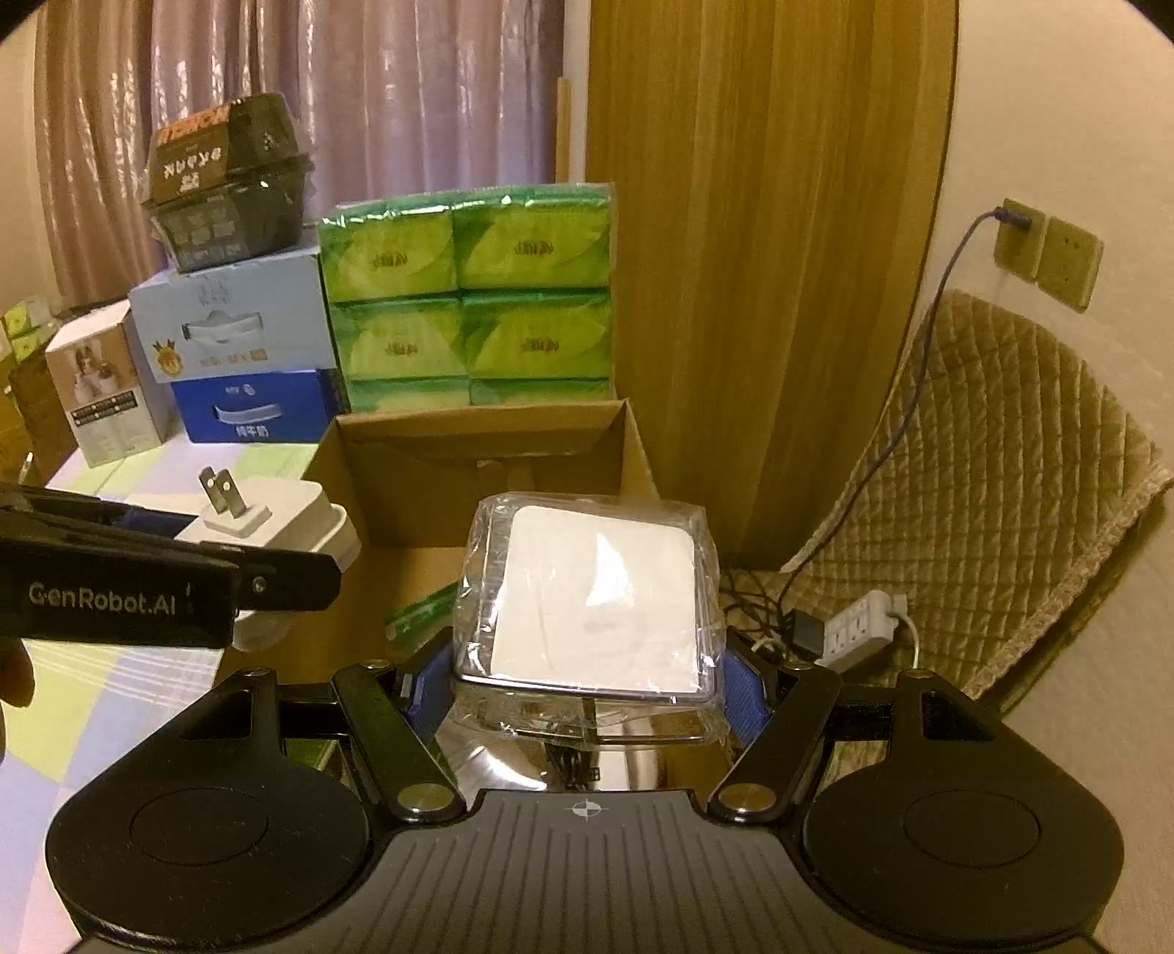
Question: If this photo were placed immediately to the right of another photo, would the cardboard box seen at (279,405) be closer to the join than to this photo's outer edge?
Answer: Yes.

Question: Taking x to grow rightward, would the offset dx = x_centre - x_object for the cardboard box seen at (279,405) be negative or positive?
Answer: Positive.

